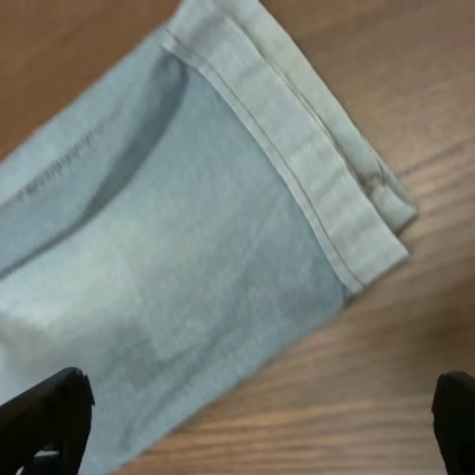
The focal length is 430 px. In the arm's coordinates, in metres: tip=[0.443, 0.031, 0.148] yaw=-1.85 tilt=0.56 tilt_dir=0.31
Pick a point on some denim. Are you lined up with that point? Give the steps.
Denim: pixel (176, 230)
Where the gripper would land: (353, 304)
Offset right in the image ≈ -0.116 m
Offset up in the image ≈ 0.044 m
Image right, in the arm's axes = (cos(yaw), sin(yaw)) = (cos(-1.85), sin(-1.85)) = (-0.276, -0.961)
Image up, in the arm's axes = (-sin(yaw), cos(yaw)) = (0.961, -0.276)
Move = offset right * image right + offset up * image up = -0.116 * (-0.276, -0.961) + 0.044 * (0.961, -0.276) = (0.074, 0.099) m
New position = tip + move = (0.443, 0.031) + (0.074, 0.099) = (0.517, 0.130) m
Length of the move = sqrt(0.074^2 + 0.099^2) = 0.124 m
Lined up (within 0.02 m)? 0.124 >= 0.02, so no
